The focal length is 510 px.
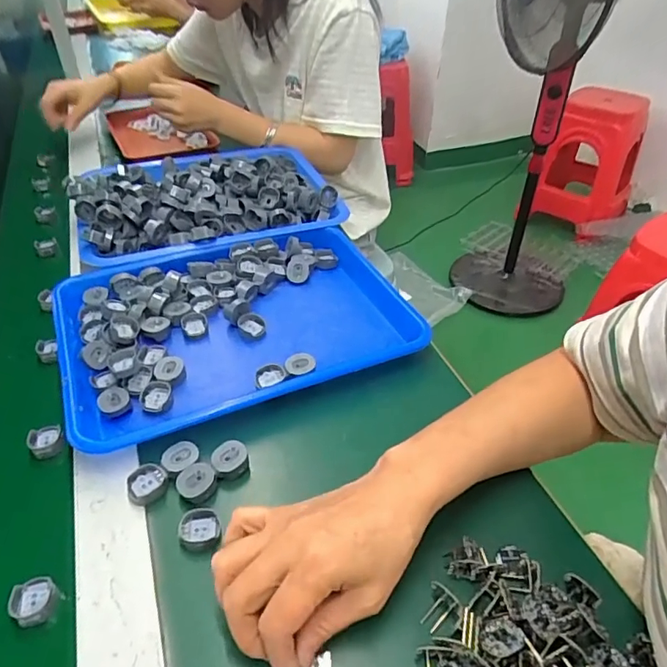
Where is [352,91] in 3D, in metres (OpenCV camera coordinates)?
(0.029, -0.366, 0.777)

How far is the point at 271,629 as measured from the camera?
0.29 m

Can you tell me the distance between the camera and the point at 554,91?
1336 mm

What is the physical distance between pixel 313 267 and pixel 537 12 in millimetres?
1046

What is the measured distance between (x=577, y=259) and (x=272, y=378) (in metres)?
1.70

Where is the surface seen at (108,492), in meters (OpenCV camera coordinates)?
(-0.172, 0.121, 0.391)

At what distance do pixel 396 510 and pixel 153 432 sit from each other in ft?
0.68

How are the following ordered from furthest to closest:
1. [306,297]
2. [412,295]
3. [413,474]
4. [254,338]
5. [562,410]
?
[412,295] > [306,297] > [254,338] > [562,410] > [413,474]

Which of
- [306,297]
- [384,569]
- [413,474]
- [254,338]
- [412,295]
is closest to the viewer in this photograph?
[384,569]

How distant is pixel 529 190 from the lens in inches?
62.70

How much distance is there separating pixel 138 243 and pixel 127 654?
1.440ft

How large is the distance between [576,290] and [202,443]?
160.7cm

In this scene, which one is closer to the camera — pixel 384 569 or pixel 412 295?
pixel 384 569

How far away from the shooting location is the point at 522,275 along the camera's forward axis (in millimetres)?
1763

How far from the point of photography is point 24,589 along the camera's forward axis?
13.51 inches

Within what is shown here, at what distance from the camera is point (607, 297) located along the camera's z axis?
121.5 centimetres

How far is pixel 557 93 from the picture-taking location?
134.0 centimetres

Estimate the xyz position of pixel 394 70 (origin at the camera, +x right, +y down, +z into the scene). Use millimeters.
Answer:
(234, -1004, 1957)

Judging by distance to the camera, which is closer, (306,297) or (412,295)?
(306,297)

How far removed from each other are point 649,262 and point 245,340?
1091 millimetres

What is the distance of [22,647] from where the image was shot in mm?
346

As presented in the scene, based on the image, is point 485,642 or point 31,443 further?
point 31,443

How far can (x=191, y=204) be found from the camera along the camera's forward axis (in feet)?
2.05
